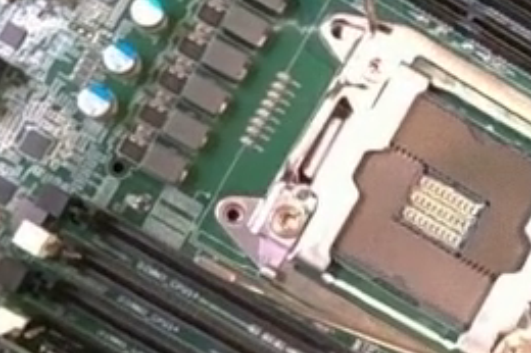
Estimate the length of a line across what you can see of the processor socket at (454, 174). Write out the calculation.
Physical size ≈ 7.2 cm
Edge pixels: (376, 317), (506, 83)
Size in the image = √((506 - 376)² + (317 - 83)²) = 268 px
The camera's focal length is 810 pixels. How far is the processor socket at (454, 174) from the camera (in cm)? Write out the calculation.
Depth = focal length · physical size / size in the image = 810 · 7.2 / 268 = 21.8 cm
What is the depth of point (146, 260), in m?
0.208
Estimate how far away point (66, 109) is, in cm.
21.2
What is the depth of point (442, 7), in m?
0.211
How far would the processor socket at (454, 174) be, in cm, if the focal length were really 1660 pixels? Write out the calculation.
Depth = focal length · physical size / size in the image = 1660 · 7.2 / 268 = 44.6 cm
